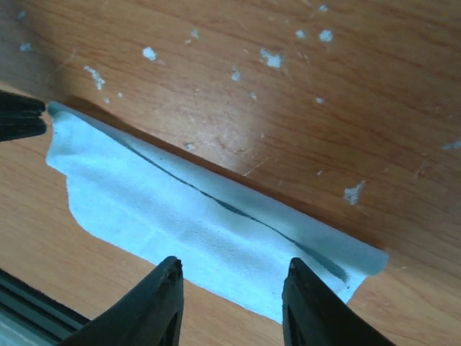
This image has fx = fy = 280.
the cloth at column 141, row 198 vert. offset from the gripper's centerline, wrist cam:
Up: 8 mm.
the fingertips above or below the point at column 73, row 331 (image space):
Above.
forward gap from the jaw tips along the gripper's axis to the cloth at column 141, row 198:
29 mm.
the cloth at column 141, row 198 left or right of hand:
Left.
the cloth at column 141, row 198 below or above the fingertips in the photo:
Above.
